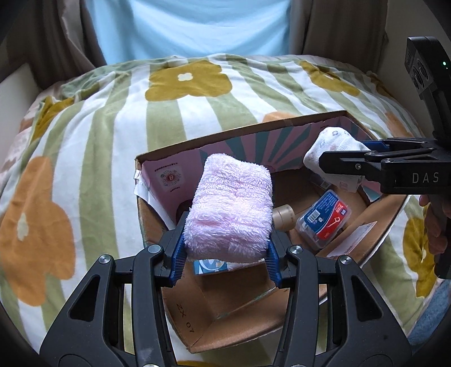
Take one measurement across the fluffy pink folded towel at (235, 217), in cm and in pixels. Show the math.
True size: about 4.9 cm
Edges: (191, 204), (271, 229)
Size in pixels = sqrt((271 - 191)^2 + (229 - 204)^2) = 84 px
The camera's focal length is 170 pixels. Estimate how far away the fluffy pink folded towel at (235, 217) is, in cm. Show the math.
Distance from the camera = focal length * true size / size in pixels = 170 * 4.9 / 84 = 9.9 cm
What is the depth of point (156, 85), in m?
0.436
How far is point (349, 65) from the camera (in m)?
0.733
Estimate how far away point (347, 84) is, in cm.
53.2
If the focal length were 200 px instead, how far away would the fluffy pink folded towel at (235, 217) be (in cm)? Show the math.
Distance from the camera = focal length * true size / size in pixels = 200 * 4.9 / 84 = 11.7 cm
